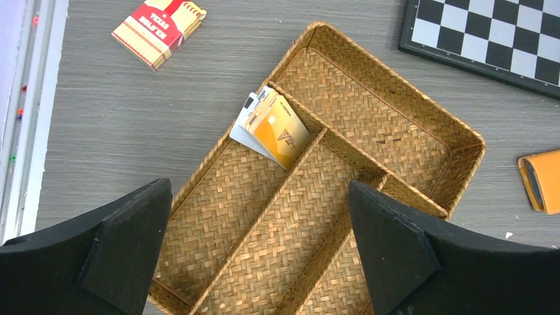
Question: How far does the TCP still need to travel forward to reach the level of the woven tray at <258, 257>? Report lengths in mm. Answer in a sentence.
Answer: Looking down the gripper's axis, the fingertips are behind the woven tray at <258, 257> by 49 millimeters.

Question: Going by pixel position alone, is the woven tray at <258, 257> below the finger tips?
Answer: Yes.

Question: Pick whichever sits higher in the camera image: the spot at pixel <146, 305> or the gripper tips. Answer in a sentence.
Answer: The gripper tips are higher in the camera image.

